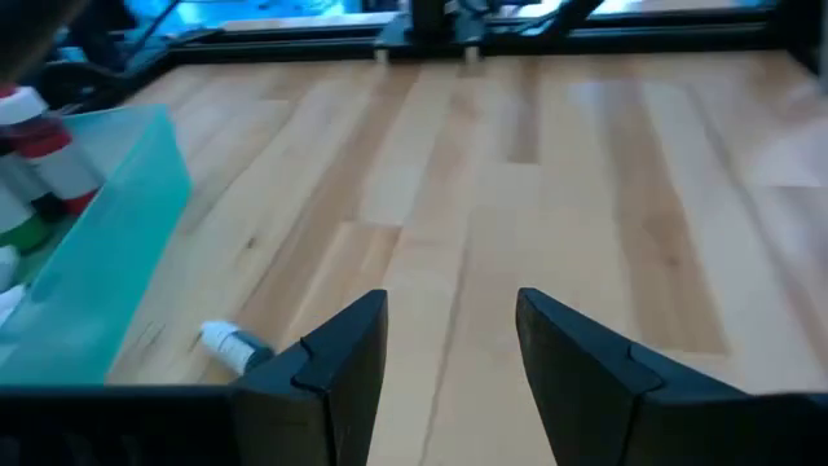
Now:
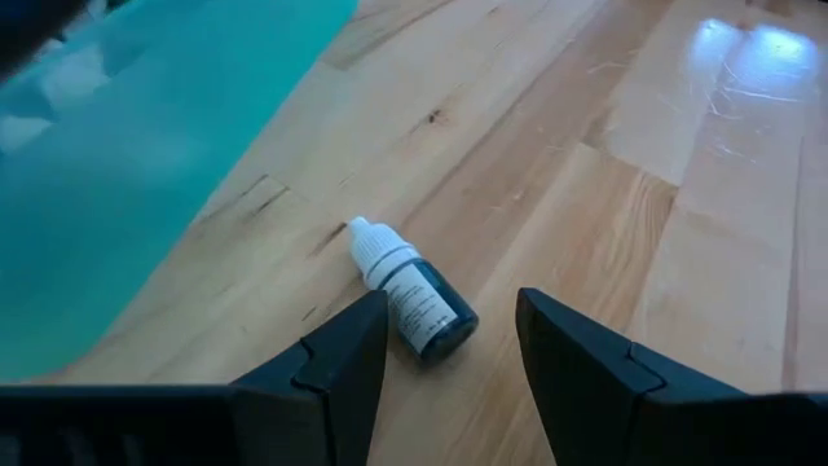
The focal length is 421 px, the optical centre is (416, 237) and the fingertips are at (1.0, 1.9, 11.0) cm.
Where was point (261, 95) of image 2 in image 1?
[135, 275]
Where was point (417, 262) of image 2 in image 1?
[235, 333]
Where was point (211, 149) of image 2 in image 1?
[110, 319]
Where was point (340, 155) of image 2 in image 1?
[195, 291]
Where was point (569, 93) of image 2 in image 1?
[337, 190]
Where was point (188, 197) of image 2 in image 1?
[104, 351]
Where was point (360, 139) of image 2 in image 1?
[206, 276]
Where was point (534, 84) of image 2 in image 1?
[314, 194]
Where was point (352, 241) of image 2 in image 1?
[203, 338]
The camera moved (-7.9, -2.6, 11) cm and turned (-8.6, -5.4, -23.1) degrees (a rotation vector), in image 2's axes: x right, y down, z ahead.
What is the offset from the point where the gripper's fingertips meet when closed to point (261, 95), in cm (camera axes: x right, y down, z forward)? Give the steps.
Match in image 1: (135, 275)
Lens distortion: too large to triangulate
Depth ≈ 16.1 cm
Right of the camera = (x - centre x) · depth / focal length = (261 - 416) · 16.1 / 421 = -5.9 cm
Down from the camera = (y - centre y) · depth / focal length = (95 - 237) · 16.1 / 421 = -5.4 cm
From the fingertips = (right, down, depth) - fingertips = (-5.9, -5.4, 16.1) - (1.0, 1.9, 11.0) = (-6.9, -7.3, 5.1) cm
Between the fingers? no
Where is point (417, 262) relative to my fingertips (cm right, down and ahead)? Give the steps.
Match in image 1: (235, 333)
Lens distortion: small
Without the rotation = (235, 333) rotated by (8.6, 5.4, 23.1) degrees = (271, 201)
Disparity in x = 271 - 417 = -146 px
Pixels from centre = 271 - 416 = -145 px
Depth = (focal length · move right - pixels from centre · move ahead) / disparity = (421 · (-7.9) - (-145) · 11) / (-146) = (-3325.9 - (-1595)) / (-146) = -1730.9 / (-146) = 11.9 cm
Right of the camera = (x - centre x) · depth / focal length = (417 - 416) · 11.9 / 421 = 0.0 cm
Down from the camera = (y - centre y) · depth / focal length = (262 - 237) · 11.9 / 421 = 0.7 cm
From the fingertips = (right, down, depth) - fingertips = (0.0, 0.7, 11.9) - (1.0, 1.9, 11.0) = (-1.0, -1.2, 0.9) cm
Between the fingers? maybe
